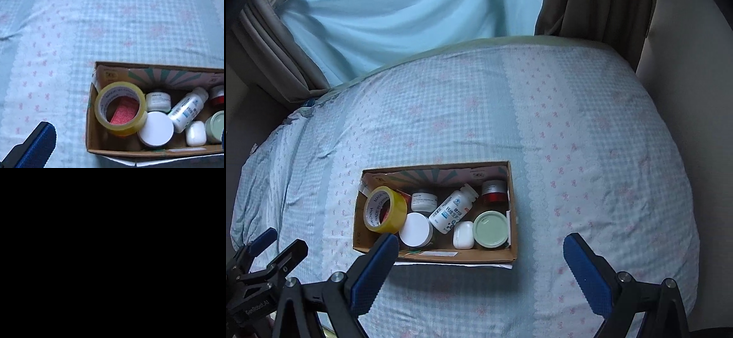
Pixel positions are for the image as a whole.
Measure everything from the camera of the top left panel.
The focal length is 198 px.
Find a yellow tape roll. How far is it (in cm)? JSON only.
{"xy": [119, 108], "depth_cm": 37.8}
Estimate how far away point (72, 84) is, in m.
0.438
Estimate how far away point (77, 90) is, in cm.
43.3
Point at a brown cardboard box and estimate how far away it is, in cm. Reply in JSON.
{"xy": [90, 135], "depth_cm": 31.0}
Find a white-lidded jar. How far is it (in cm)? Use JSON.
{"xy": [155, 128], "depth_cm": 35.3}
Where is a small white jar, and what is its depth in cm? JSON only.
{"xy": [158, 100], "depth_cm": 38.0}
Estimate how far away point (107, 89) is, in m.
0.358
